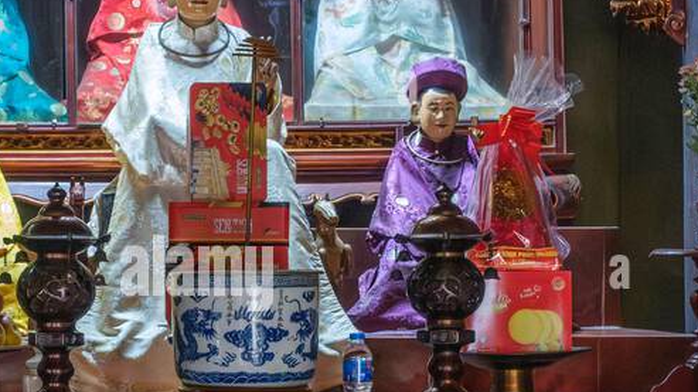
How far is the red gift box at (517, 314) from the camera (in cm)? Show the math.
Endpoints: (473, 319), (573, 319)
True size ~ 26.3 cm
Size in pixels = 573 - 473 = 100 px
Focal length ~ 1470 px
Distance from the camera = focal length * true size / size in pixels = 1470 * 26.3 / 100 = 386.6 cm
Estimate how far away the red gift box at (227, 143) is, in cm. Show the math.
Endpoints: (225, 82), (224, 203)
True size ~ 29.6 cm
Size in pixels = sqrt((225 - 224)**2 + (203 - 82)**2) = 121 px
Distance from the camera = focal length * true size / size in pixels = 1470 * 29.6 / 121 = 359.6 cm
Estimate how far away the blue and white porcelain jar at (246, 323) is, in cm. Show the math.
Endpoints: (172, 331), (318, 331)
True size ~ 34.8 cm
Size in pixels = 318 - 172 = 146 px
Distance from the camera = focal length * true size / size in pixels = 1470 * 34.8 / 146 = 350.4 cm
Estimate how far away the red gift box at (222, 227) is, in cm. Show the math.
Endpoints: (167, 224), (290, 224)
True size ~ 29.0 cm
Size in pixels = 290 - 167 = 123 px
Distance from the camera = focal length * true size / size in pixels = 1470 * 29.0 / 123 = 346.6 cm
